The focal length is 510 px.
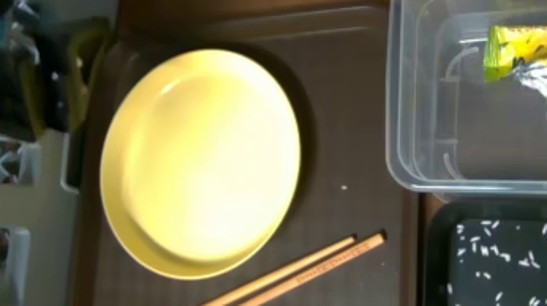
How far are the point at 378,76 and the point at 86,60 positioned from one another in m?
0.203

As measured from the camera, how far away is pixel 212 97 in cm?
44.5

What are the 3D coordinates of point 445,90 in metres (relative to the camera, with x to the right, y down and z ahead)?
(0.122, -0.045, 0.354)

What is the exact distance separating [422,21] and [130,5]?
1.031 ft

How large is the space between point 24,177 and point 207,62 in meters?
0.173

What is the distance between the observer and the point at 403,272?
349 millimetres

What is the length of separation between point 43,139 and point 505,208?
36.7 centimetres

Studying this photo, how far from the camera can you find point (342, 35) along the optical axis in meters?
0.405

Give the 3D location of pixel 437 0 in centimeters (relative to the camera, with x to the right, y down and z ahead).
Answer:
(10.0, -9.4, 30.6)

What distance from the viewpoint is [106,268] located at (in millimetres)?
468

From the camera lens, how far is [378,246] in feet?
1.186

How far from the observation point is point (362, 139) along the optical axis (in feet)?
1.253

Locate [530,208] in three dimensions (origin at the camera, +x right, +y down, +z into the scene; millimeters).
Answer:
(170, 37, 318)

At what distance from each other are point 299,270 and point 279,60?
6.70 inches

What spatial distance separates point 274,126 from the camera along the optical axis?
414mm

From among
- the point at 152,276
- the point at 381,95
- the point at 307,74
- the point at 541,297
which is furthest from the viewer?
the point at 152,276

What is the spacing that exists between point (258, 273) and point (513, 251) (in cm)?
19.0

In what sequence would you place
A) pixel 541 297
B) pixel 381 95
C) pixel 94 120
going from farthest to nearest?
pixel 94 120 > pixel 381 95 > pixel 541 297

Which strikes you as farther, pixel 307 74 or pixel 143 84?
pixel 143 84

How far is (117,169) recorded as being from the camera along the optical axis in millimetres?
467

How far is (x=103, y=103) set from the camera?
0.493 metres

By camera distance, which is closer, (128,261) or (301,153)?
(301,153)

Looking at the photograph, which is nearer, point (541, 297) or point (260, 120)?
point (541, 297)
